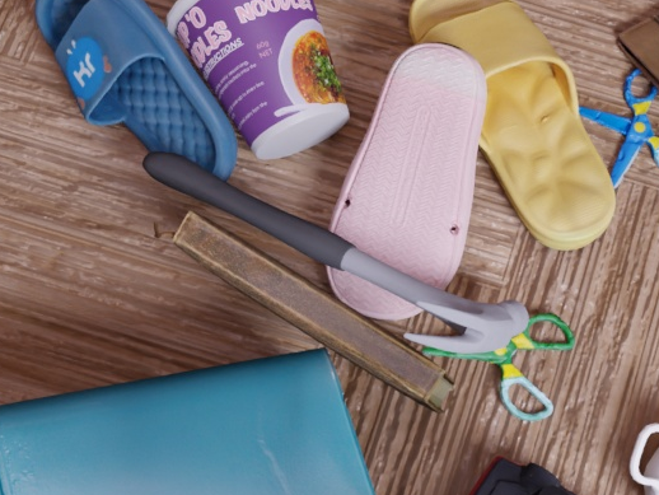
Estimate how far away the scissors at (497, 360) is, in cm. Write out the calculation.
Edges: (422, 348), (572, 348)
Real span parallel to the image plane ≈ 11.8 cm
Apparent span = 572 − 422 = 150 px
Focal length ≈ 1170 px
Depth = focal length × real span / apparent span = 1170 × 11.8 / 150 = 92.0 cm
